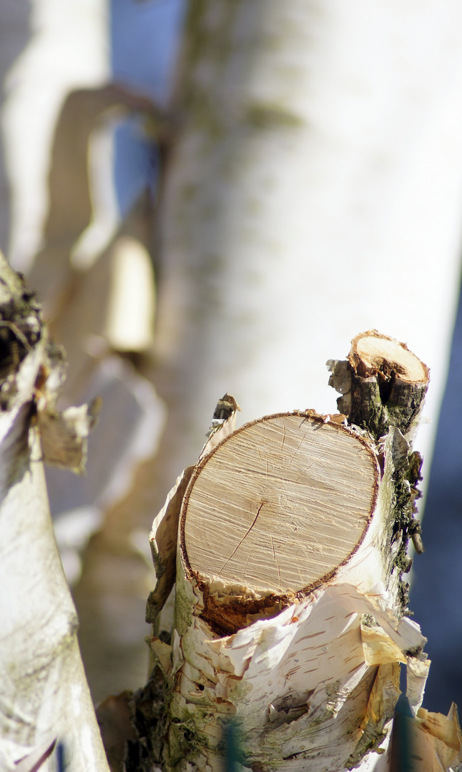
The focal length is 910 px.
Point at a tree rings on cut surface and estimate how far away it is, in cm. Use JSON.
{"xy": [278, 505], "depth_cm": 33.8}
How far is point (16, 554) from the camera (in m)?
0.333
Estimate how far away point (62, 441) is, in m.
0.370
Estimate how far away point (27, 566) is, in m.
0.337
